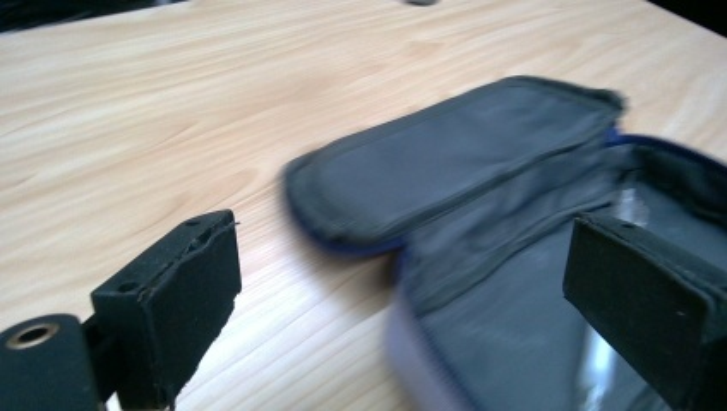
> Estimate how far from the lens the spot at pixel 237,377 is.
16.6 cm
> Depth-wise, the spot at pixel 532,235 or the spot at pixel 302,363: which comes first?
The spot at pixel 302,363
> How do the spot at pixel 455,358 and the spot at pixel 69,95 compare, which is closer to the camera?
The spot at pixel 455,358
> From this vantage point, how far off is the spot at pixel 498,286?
19.8 cm
